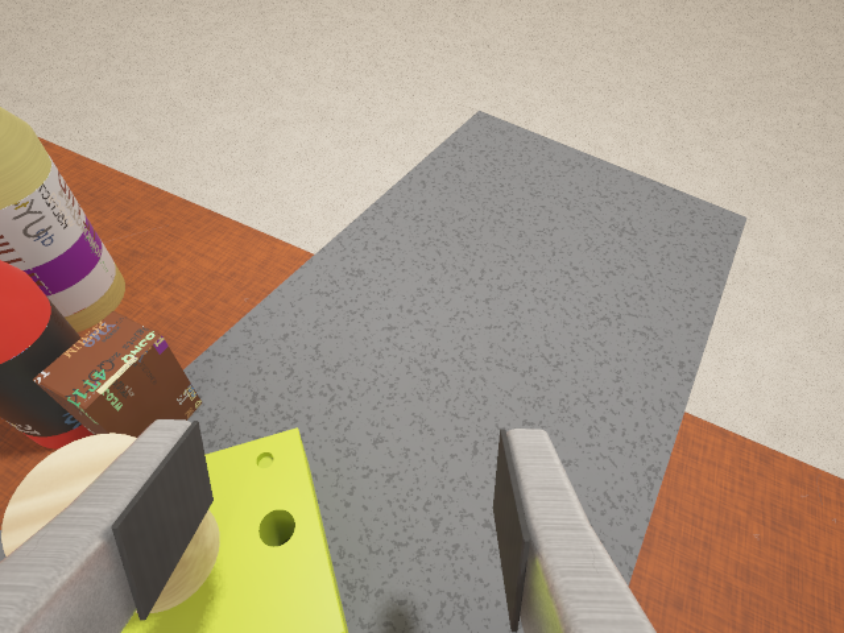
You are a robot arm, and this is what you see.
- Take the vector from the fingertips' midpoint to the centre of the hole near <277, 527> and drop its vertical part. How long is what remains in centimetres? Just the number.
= 3
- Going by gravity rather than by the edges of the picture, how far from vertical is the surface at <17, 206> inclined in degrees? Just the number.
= 1
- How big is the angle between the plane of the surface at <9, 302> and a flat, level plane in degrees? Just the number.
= 69
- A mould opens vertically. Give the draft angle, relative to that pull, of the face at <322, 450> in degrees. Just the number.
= 90
